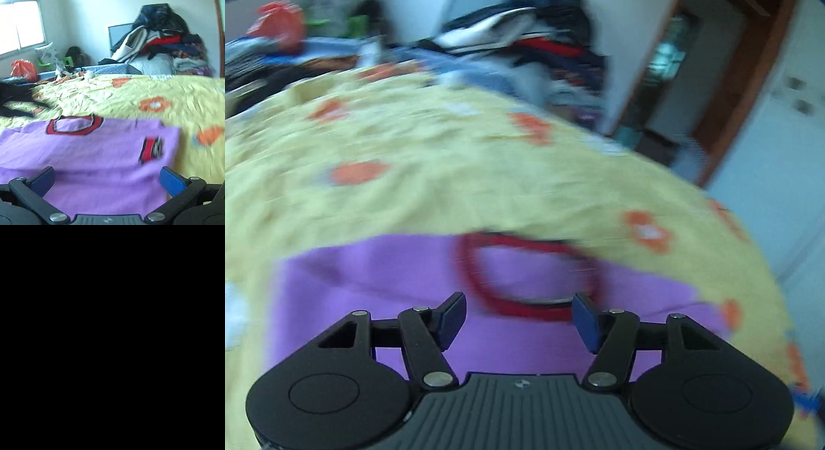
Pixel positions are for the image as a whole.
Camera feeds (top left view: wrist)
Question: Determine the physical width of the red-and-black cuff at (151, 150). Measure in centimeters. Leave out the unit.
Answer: 3.8

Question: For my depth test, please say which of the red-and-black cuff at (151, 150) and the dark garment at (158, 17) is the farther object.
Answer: dark garment

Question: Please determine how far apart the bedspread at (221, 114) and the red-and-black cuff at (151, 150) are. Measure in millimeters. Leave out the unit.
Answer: 239

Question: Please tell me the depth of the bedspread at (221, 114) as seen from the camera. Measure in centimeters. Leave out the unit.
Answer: 35.3

